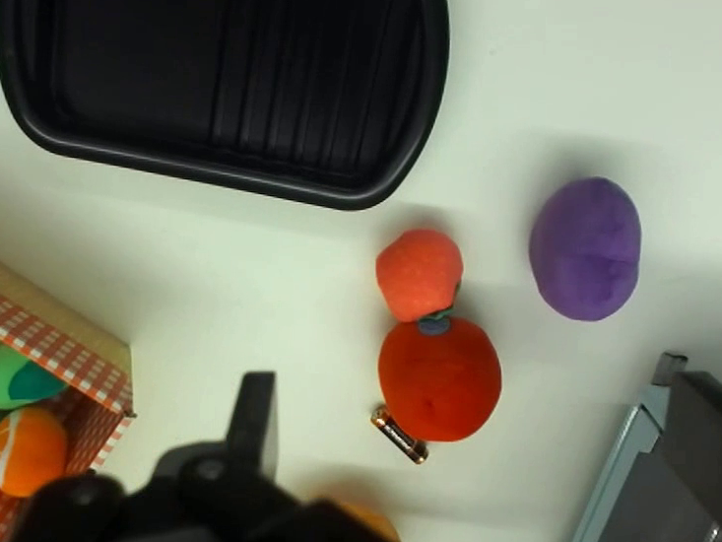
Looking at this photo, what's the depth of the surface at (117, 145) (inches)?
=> ~17.1 inches.
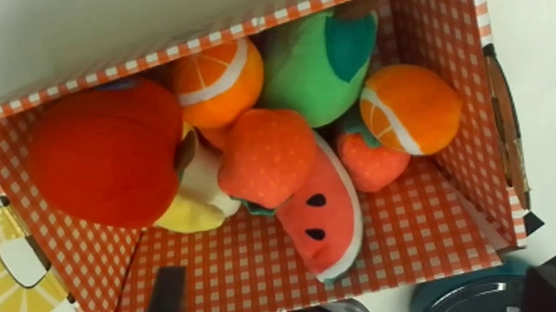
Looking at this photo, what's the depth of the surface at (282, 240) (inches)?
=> ~16.7 inches.
